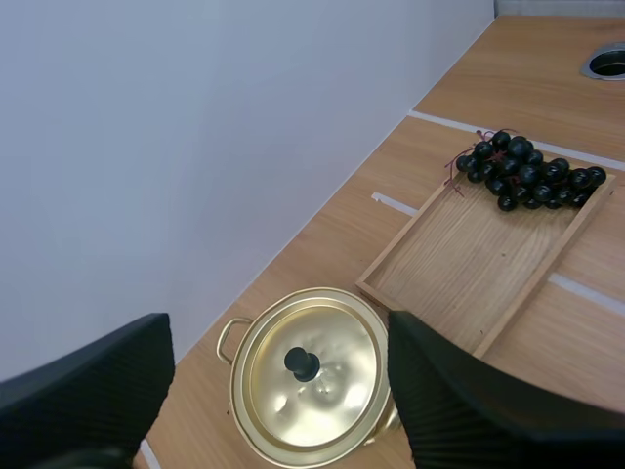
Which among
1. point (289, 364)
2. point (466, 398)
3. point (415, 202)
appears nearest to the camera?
point (466, 398)

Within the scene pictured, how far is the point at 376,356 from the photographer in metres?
0.35

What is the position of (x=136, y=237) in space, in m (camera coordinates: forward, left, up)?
(0.410, 0.198, -0.005)

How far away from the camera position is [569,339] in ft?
1.17

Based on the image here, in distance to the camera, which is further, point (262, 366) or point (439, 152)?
point (439, 152)

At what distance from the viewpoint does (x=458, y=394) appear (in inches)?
2.70

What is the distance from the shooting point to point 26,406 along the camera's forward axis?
0.06m

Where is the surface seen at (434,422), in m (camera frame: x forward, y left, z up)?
(0.080, -0.024, -0.040)

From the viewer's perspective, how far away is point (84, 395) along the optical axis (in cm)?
7.8

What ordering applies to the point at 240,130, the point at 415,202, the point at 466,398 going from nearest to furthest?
the point at 466,398 < the point at 240,130 < the point at 415,202

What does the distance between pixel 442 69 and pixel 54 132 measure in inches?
22.58

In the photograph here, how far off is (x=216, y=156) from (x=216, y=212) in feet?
0.23

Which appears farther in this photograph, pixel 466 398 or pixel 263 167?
pixel 263 167

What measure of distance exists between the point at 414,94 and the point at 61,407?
639 millimetres

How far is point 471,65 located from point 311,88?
0.32 m

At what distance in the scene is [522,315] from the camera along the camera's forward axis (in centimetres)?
38.4

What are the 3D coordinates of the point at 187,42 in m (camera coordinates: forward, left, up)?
(0.361, 0.126, 0.183)

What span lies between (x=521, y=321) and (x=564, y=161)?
17.7cm

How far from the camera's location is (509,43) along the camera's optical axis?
62.7 centimetres

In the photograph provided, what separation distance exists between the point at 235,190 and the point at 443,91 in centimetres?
39.0

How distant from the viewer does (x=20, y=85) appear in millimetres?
293

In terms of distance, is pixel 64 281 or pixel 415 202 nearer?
pixel 64 281

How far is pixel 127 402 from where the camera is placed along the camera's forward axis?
0.305 feet
